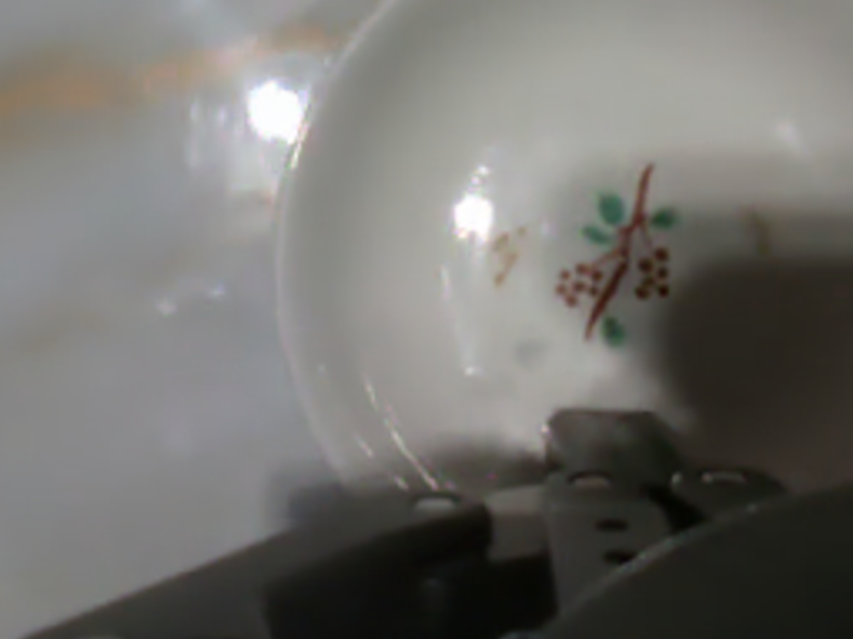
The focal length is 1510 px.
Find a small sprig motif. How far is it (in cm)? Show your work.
Location: (627, 232)
Edges: (580, 232), (667, 275)
Apparent span = √((667 - 580)² + (275 - 232)²) = 97 px
Actual span ≈ 1.4 cm
Depth = focal length × actual span / apparent span = 1510 × 1.4 / 97 = 21.8 cm
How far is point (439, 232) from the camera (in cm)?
21.9
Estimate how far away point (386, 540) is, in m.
0.129
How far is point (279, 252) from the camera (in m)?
0.214
